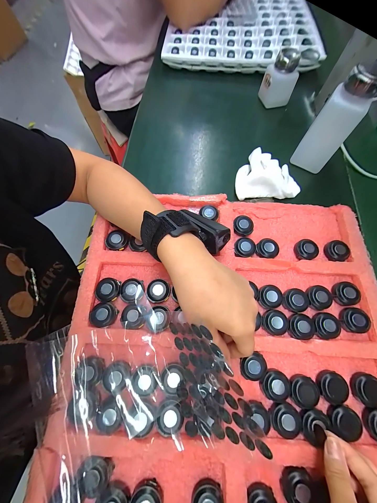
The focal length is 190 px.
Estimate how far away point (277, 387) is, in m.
0.20
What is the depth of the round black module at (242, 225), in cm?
27.0
